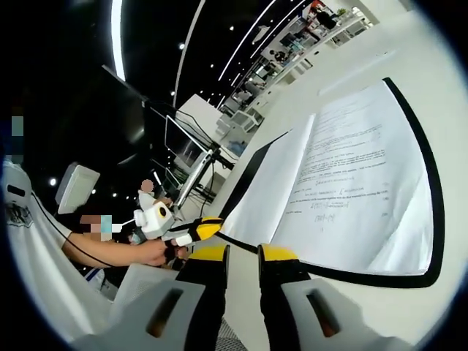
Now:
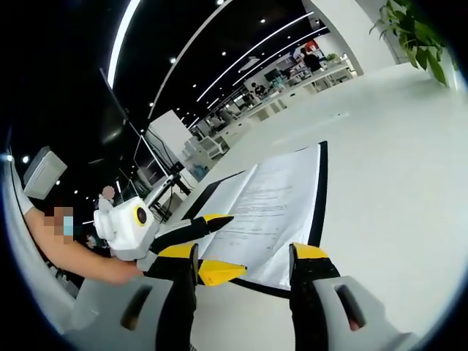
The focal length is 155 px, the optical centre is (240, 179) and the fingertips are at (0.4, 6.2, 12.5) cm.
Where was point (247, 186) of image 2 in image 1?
[312, 138]
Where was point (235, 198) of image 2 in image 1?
[300, 157]
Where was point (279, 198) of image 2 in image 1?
[368, 143]
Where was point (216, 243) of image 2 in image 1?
[291, 219]
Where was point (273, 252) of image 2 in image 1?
[396, 221]
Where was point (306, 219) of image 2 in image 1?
[421, 165]
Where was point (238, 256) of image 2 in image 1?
[339, 235]
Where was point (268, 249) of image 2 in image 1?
[384, 217]
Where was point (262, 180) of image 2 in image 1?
[331, 127]
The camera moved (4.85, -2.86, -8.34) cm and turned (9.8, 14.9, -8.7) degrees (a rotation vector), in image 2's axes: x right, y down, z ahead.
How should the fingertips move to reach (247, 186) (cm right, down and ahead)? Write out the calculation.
Match in image 1: (312, 138)
Lens distortion: too large to triangulate
Depth by eye ≈ 36.5 cm
Right of the camera = (x − centre x) × depth / focal length = (247 − 240) × 36.5 / 155 = 1.6 cm
Down from the camera = (y − centre y) × depth / focal length = (186 − 179) × 36.5 / 155 = 1.6 cm
From the fingertips = (right, down, depth) − fingertips = (1.6, 1.6, 36.5) − (0.4, 6.2, 12.5) = (1.2, -4.6, 24.0) cm
If I closed now, would that point be between the fingertips? no
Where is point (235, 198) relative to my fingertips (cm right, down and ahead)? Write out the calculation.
Match in image 1: (300, 157)
Lens distortion: too large to triangulate
Depth by eye ≈ 36.0 cm
Right of the camera ≈ -1.3 cm
Down from the camera ≈ 4.6 cm
From the fingertips = (right, down, depth) − fingertips = (-1.3, 4.6, 36.0) − (0.4, 6.2, 12.5) = (-1.7, -1.6, 23.5) cm
If I closed now, would that point be between the fingertips? no
